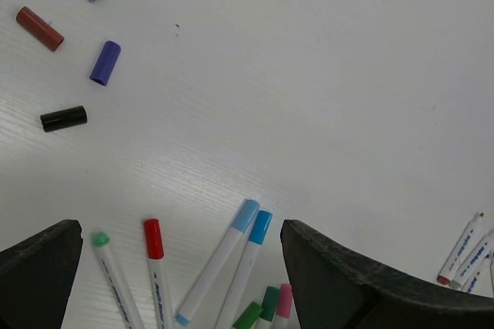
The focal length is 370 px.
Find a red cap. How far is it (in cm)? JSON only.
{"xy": [151, 225], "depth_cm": 28.6}
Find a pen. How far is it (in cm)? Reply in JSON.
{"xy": [107, 260], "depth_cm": 27.5}
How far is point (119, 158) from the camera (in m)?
0.278
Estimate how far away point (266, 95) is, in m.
0.327
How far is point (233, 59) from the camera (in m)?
0.311
